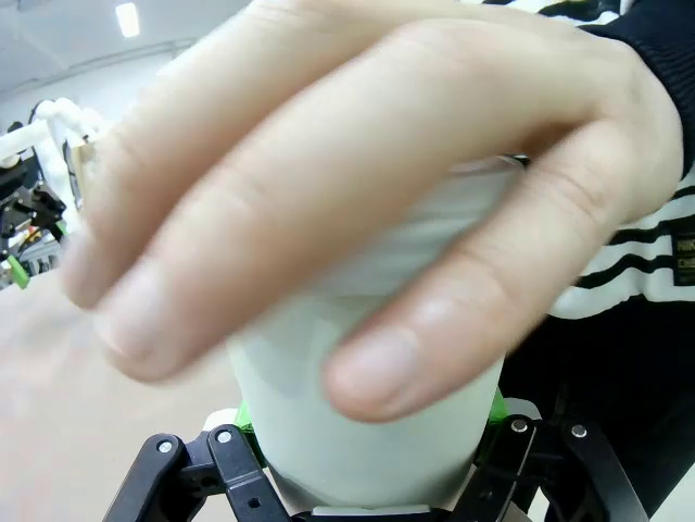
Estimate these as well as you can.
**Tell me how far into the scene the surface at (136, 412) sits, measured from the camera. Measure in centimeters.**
around 27.9 cm

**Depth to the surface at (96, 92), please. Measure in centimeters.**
around 476.4 cm

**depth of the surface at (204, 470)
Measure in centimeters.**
around 9.0 cm

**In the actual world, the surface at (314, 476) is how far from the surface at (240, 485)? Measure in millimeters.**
around 19 mm

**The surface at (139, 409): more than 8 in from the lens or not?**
yes

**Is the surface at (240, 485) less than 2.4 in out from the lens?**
no

